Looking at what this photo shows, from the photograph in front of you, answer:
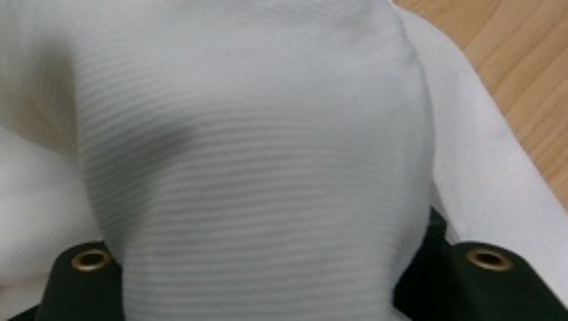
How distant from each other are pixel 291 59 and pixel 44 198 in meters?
0.07

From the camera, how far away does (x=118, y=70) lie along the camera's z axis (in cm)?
5.9

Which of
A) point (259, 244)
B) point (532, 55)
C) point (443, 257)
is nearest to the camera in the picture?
point (259, 244)

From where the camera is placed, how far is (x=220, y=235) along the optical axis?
0.06 metres

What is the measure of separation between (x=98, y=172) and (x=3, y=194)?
0.05 m

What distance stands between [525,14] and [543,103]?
61 millimetres

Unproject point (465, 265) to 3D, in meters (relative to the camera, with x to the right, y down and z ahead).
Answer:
(0.028, 0.016, 0.078)

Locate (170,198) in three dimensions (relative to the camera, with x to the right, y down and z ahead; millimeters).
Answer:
(-14, 5, 58)

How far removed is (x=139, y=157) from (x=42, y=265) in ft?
0.18

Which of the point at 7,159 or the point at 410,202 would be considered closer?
the point at 410,202

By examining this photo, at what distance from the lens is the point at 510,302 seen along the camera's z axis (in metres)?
0.07

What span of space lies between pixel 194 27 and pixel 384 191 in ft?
0.11

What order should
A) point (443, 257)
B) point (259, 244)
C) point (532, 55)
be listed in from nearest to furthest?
point (259, 244)
point (443, 257)
point (532, 55)

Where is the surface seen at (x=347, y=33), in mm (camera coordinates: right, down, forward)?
(9, -19, 71)

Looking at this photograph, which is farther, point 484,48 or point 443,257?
point 484,48

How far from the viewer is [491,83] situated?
0.22 m

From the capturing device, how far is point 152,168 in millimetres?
59

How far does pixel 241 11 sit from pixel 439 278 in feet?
0.17

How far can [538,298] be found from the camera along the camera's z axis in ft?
0.24

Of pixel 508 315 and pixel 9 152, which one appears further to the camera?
pixel 9 152

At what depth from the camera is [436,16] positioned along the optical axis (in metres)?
0.24

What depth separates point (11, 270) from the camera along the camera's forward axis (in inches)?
3.70

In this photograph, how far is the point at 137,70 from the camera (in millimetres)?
59
